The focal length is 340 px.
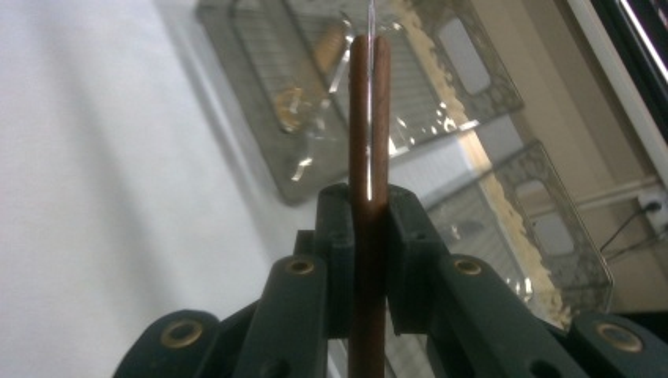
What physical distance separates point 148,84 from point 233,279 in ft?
0.39

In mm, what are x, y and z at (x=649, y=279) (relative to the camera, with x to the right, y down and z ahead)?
(1166, 334, 1255)

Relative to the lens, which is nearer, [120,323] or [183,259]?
[120,323]

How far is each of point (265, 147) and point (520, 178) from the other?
280mm

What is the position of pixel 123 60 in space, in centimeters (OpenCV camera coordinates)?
(-11.5, -7.0, 18.6)

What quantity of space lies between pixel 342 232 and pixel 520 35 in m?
1.42

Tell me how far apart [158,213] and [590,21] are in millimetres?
1249

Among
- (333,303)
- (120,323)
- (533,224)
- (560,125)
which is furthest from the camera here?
(560,125)

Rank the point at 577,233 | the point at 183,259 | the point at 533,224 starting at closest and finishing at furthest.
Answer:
the point at 183,259
the point at 577,233
the point at 533,224

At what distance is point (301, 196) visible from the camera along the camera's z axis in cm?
22.4

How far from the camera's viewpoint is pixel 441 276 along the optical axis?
0.215ft

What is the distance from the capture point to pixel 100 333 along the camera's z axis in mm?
141

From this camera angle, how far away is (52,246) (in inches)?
5.55

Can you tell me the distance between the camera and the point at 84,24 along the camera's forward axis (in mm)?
180

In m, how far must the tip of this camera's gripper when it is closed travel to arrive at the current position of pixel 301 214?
0.12

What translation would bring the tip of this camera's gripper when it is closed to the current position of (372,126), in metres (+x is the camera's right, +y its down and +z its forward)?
(0.002, -0.023, -0.021)

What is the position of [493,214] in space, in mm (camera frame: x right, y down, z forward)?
(178, 29, 380)

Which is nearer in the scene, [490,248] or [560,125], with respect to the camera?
[490,248]

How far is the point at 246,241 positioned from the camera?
0.19 meters

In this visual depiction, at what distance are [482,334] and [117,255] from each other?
0.520 feet

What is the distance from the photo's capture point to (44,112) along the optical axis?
15.6cm

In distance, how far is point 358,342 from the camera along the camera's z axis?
8.7 centimetres

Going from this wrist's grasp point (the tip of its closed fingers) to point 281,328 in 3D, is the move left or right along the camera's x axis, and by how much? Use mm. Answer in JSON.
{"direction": "left", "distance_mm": 17}

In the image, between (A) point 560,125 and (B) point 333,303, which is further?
(A) point 560,125

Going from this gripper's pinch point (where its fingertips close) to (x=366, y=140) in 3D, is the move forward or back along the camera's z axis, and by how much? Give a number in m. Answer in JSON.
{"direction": "back", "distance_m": 0.021}

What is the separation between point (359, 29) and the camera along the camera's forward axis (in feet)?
1.11

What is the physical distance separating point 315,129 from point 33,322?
18.4 centimetres
